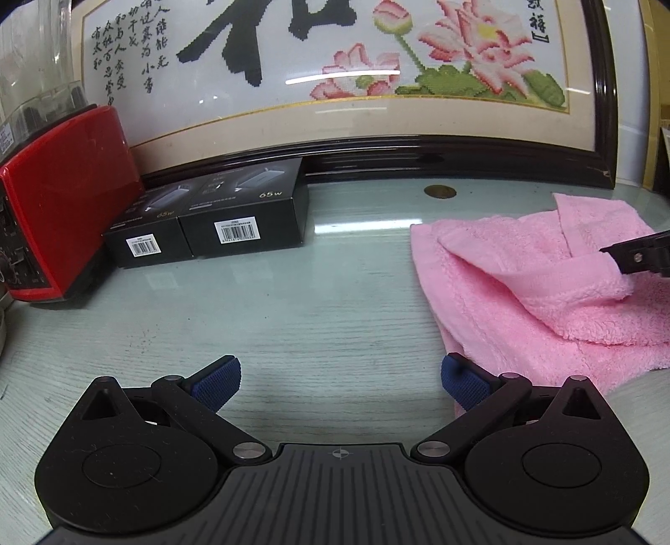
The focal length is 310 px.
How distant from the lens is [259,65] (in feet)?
0.91

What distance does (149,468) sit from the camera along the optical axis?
0.05m

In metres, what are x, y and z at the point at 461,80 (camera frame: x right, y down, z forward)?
(0.129, -0.219, 0.266)

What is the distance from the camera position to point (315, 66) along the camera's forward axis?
0.903 feet

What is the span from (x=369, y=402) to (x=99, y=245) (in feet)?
0.93

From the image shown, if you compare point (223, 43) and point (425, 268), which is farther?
point (223, 43)

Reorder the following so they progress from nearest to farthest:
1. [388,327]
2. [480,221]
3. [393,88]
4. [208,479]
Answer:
[208,479]
[388,327]
[480,221]
[393,88]

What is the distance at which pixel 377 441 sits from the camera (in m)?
0.13

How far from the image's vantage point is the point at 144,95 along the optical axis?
29.2 cm

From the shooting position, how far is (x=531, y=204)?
0.27 metres

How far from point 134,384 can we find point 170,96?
0.34 meters

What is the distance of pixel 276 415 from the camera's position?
0.14 meters

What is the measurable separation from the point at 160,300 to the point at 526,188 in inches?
14.94

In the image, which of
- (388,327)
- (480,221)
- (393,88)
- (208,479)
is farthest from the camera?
(393,88)

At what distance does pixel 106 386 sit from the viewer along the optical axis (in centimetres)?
7.4

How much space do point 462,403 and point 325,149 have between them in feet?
0.94

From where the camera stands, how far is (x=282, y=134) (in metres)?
0.32

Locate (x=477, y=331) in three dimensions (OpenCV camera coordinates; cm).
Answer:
(7.2, 2.5, 15.4)

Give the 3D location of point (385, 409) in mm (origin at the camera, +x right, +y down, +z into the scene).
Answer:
(21, 60, 139)

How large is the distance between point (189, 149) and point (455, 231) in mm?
322

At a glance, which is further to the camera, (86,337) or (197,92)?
(197,92)

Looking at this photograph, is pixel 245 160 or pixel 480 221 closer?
pixel 480 221

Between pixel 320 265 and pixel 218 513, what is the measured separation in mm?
194
